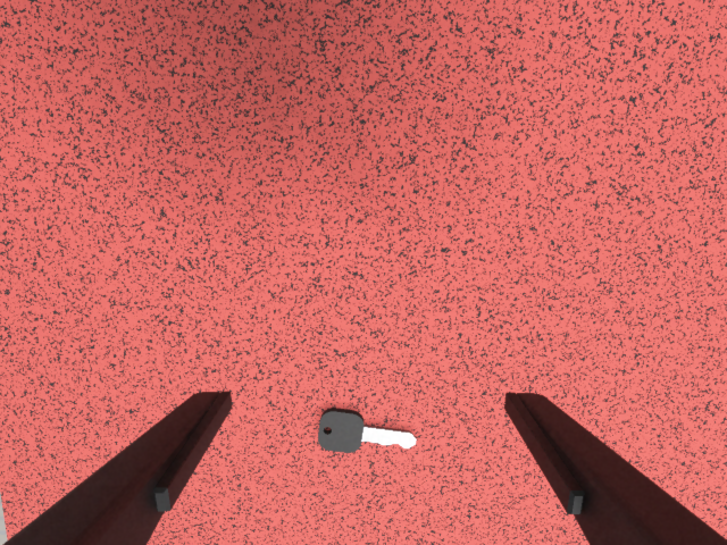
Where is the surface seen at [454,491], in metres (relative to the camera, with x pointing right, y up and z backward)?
(0.045, -0.109, -0.189)

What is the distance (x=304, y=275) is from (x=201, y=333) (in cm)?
5.5

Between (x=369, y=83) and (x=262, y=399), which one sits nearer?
(x=369, y=83)

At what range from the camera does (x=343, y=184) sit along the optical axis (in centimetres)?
15.8

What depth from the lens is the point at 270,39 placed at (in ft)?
0.482

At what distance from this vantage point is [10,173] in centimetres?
15.8

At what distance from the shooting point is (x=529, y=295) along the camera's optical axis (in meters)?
0.167

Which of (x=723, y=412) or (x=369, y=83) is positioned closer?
(x=369, y=83)

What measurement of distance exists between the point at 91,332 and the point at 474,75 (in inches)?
7.83

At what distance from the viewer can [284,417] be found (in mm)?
181

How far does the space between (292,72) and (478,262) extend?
109mm

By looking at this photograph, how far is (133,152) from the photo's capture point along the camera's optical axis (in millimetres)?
156

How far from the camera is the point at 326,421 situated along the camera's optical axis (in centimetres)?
17.7

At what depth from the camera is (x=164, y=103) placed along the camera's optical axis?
5.99 inches

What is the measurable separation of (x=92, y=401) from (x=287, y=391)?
9.3 centimetres

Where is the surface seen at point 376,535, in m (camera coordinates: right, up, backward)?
(0.007, -0.135, -0.194)
